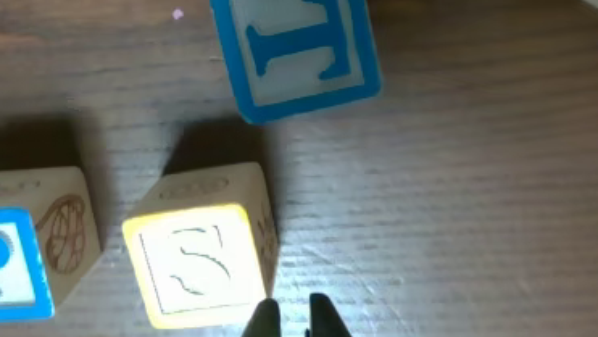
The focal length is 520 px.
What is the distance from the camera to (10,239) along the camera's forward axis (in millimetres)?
122

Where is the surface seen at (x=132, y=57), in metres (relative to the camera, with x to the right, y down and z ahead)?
(-0.045, -0.030, 0.138)

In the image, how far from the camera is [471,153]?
0.466ft

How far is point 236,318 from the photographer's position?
0.414 feet

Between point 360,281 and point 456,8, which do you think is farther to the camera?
point 360,281

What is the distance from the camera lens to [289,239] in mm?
152

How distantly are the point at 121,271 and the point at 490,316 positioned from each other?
111 millimetres

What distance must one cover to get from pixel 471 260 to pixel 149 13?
0.112m

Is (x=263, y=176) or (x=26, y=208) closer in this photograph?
(x=26, y=208)

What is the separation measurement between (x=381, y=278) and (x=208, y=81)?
75 millimetres

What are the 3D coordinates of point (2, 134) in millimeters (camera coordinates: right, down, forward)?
(-85, -10, 146)

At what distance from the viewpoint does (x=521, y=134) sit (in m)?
0.140

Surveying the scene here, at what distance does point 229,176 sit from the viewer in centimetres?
13.7

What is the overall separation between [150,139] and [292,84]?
0.056m

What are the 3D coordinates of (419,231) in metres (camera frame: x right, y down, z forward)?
(0.034, 0.018, 0.150)

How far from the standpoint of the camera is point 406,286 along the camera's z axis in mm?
155

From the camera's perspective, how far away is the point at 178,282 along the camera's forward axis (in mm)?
124

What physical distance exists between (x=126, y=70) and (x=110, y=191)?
0.036 m

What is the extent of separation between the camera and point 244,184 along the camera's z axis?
129 mm

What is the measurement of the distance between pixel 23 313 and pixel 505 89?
5.30 inches

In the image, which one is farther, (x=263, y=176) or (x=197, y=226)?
(x=263, y=176)
